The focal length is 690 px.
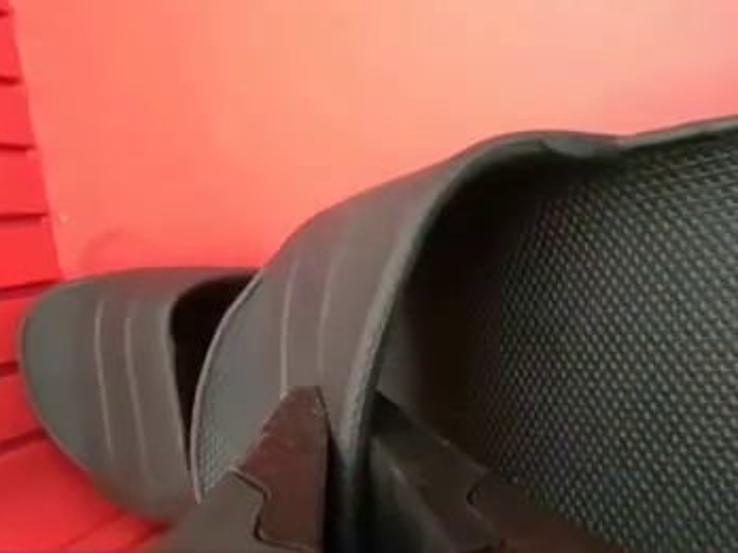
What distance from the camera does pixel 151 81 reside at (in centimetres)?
26.5

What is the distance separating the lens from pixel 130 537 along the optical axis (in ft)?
0.932

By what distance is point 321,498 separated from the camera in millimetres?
67

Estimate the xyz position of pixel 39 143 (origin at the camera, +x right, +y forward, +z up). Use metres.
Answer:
(-0.148, 0.290, 0.061)

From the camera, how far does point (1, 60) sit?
0.283 metres

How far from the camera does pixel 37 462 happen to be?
26.2cm

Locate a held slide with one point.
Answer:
(582, 293)

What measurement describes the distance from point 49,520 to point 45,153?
0.159 meters

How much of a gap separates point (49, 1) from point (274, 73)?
0.121 m

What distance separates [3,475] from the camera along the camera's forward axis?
0.248 metres

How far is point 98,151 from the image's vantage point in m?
0.279

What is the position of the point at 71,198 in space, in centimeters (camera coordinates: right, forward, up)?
(-13.2, 28.7, 3.5)

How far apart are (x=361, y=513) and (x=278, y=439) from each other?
0.048ft

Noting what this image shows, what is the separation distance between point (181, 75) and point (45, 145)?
8.0 cm

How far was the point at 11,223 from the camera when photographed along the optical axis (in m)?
0.274
